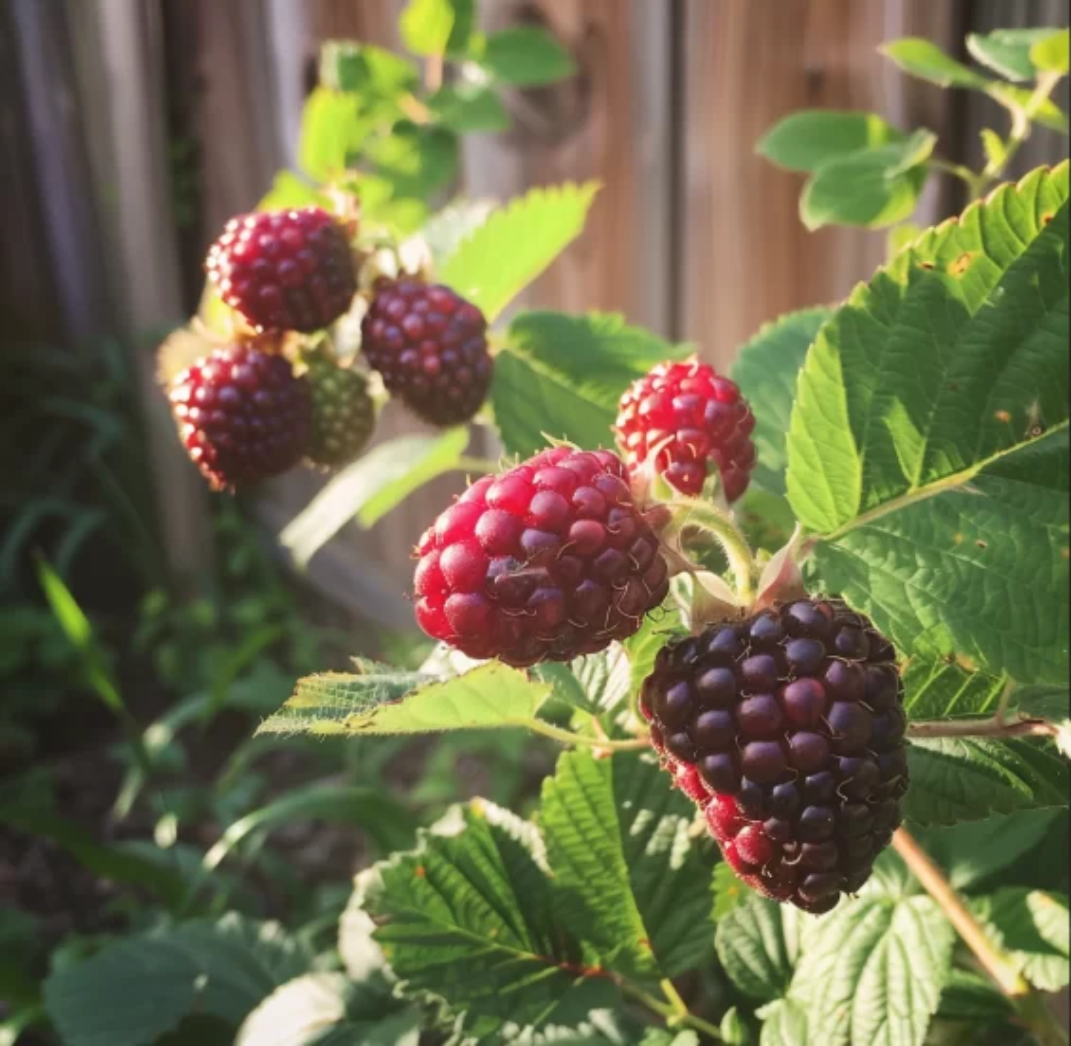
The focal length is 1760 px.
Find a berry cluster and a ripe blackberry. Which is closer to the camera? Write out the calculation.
Berry cluster: at (328, 396), depth ≈ 23.4 cm
Ripe blackberry: at (789, 743), depth ≈ 15.5 cm
Depths: 15.5 < 23.4
Answer: ripe blackberry
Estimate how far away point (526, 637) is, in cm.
15.5
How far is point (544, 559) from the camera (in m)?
0.154
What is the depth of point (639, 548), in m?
0.156
